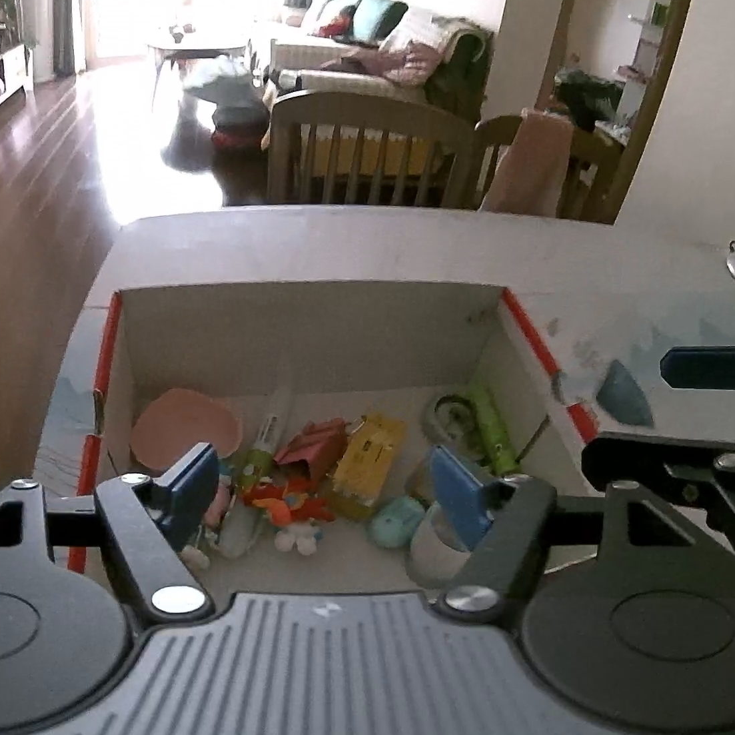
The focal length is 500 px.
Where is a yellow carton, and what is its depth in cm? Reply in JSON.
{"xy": [368, 463], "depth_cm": 31.7}
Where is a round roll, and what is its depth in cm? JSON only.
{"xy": [448, 416], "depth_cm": 38.3}
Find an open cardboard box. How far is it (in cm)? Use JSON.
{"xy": [312, 323], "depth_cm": 35.5}
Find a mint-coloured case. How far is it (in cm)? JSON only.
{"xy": [395, 523], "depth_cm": 30.5}
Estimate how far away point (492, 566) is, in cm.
6.5
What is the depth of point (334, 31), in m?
2.951
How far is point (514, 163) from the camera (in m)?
1.123
